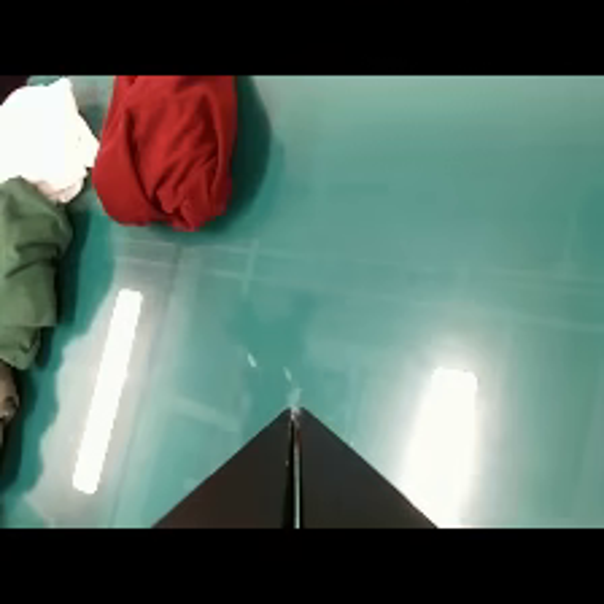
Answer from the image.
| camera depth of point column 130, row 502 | 68.9 cm |
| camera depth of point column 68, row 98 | 89.4 cm |
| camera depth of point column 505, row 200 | 51.5 cm |
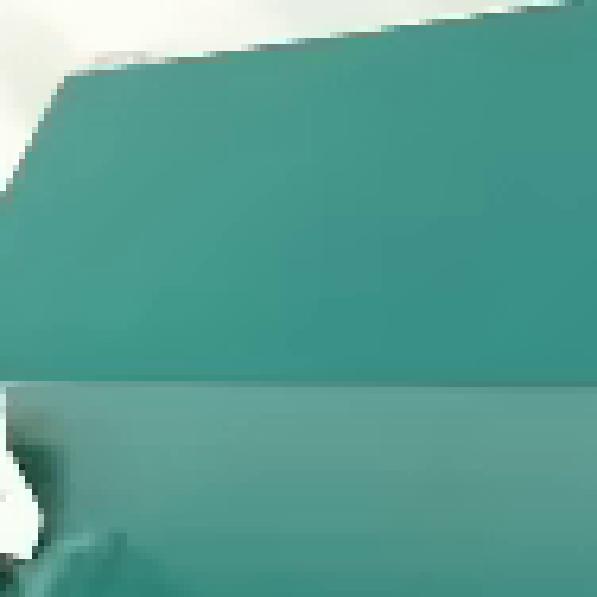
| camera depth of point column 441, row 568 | 79.1 cm |
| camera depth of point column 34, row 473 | 101.1 cm |
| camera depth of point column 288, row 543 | 85.7 cm |
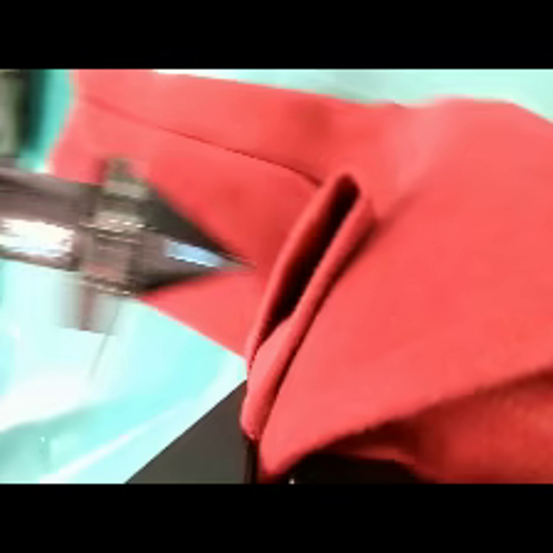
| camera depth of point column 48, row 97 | 64.7 cm |
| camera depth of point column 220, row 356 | 50.1 cm |
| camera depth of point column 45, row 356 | 65.4 cm |
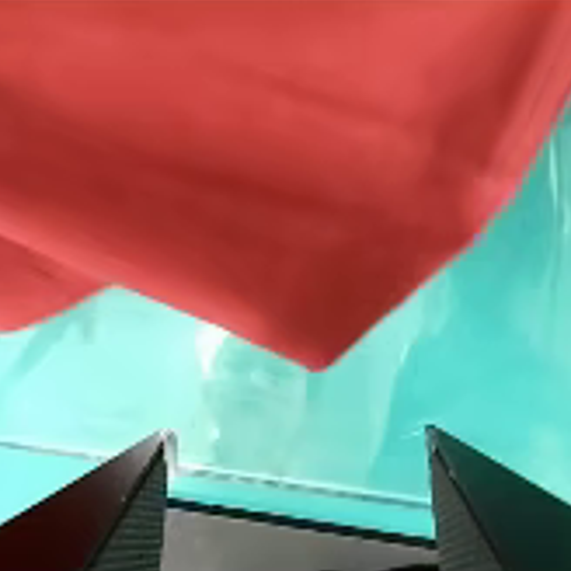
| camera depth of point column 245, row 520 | 34.1 cm |
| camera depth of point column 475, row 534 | 13.1 cm |
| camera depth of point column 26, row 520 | 11.9 cm |
